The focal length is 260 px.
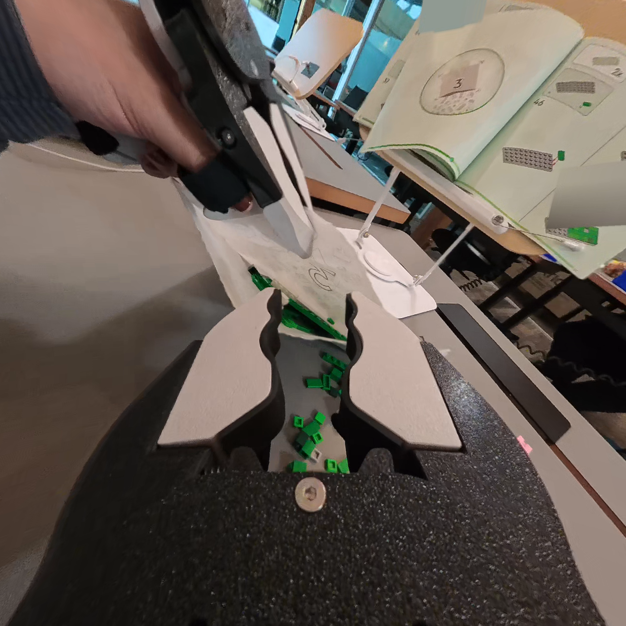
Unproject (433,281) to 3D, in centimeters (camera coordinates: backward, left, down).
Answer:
(-56.4, -25.9, -6.8)

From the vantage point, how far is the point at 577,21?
0.927ft

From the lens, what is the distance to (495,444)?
0.203 feet

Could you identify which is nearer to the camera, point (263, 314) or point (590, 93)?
point (263, 314)

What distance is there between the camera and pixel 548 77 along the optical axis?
0.30 meters

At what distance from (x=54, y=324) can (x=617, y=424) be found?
3.59 metres

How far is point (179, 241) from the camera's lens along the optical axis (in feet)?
0.96

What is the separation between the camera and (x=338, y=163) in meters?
0.71

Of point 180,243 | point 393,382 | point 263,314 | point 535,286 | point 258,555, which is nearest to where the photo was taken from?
point 258,555

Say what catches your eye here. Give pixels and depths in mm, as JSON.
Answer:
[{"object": "open instruction booklet", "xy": [491, 111], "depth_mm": 294}, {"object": "bag", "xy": [288, 267], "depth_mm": 184}]

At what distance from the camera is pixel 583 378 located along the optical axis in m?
1.56

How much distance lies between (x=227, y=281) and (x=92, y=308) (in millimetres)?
115

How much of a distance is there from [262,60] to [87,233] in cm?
21.8

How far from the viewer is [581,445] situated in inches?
14.93

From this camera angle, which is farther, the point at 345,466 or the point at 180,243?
the point at 180,243

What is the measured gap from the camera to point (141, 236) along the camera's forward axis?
273mm

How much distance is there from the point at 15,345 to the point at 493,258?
92.33 inches

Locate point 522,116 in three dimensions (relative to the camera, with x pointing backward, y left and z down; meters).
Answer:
(-0.308, -0.246, -0.231)
